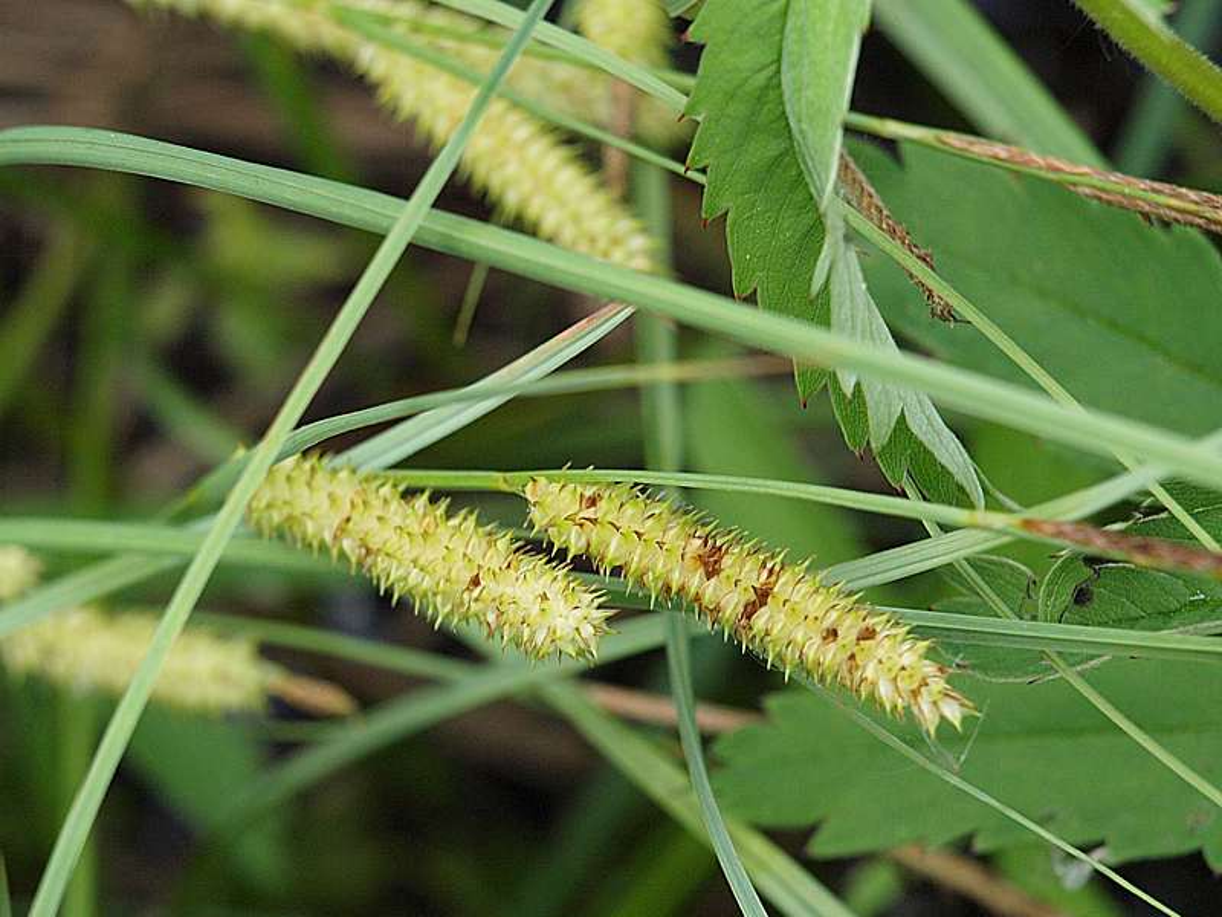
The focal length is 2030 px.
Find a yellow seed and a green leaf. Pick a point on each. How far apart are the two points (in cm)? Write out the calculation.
Yellow seed: pixel (747, 595), depth ≈ 20.2 cm
Green leaf: pixel (889, 398), depth ≈ 21.2 cm
Difference in the image plane ≈ 2.5 cm
Depth difference = 21.2 - 20.2 = 1.0 cm
Straight-line distance = sqrt(difference in the image plane^2 + depth difference^2) = sqrt(2.5^2 + 1.0^2) = 2.7 cm
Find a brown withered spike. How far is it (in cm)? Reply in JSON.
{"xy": [892, 230], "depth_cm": 22.8}
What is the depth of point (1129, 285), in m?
0.285
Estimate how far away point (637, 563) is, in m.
0.204
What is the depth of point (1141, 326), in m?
0.283
